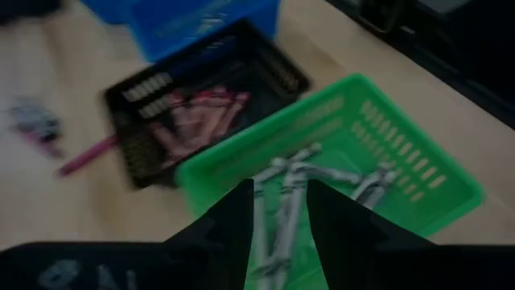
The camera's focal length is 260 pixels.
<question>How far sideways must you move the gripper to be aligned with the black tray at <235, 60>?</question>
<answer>left by 1.4 inches</answer>
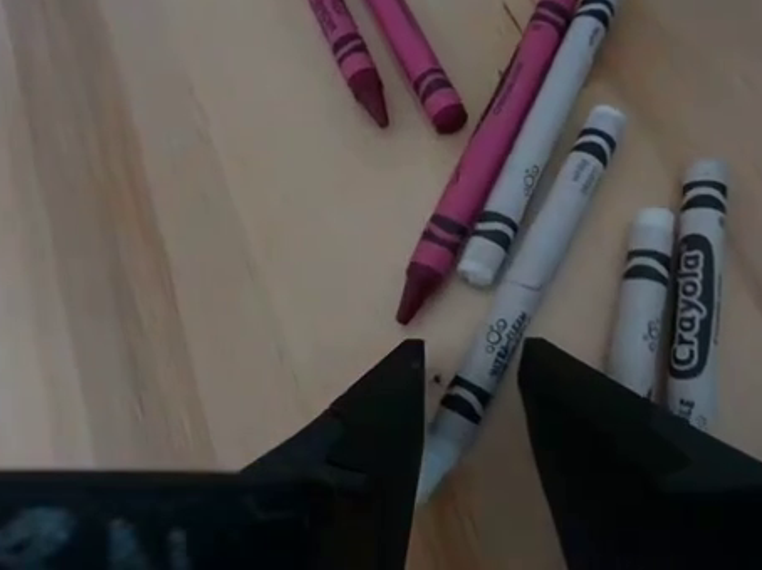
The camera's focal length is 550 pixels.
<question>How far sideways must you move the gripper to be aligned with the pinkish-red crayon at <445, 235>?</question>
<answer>left by 0.3 inches</answer>
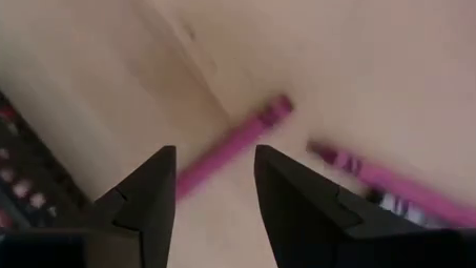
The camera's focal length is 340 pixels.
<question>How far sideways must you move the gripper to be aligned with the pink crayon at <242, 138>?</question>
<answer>right by 0.5 inches</answer>
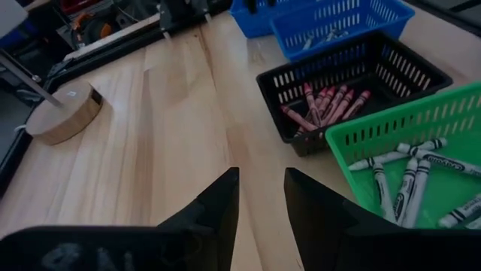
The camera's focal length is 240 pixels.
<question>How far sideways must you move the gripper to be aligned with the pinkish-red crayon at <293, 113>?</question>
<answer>right by 2.0 inches</answer>
